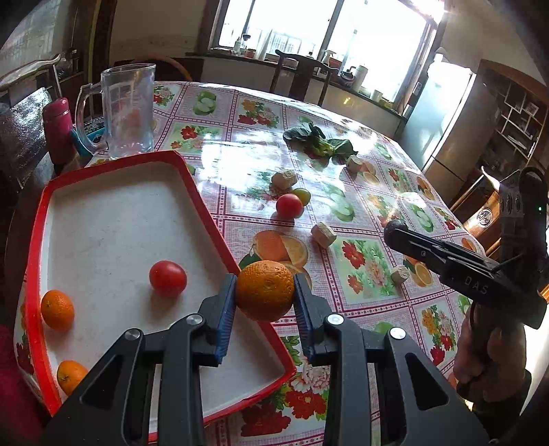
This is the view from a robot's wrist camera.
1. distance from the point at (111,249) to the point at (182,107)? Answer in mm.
Around 340 mm.
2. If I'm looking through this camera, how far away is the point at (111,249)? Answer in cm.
Around 17.6 cm.
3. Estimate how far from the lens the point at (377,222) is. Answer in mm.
Approximately 324 mm.
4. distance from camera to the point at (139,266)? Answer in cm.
It's about 17.5 cm away.
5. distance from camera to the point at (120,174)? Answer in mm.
233 mm.
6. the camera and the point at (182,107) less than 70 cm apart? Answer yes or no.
Yes
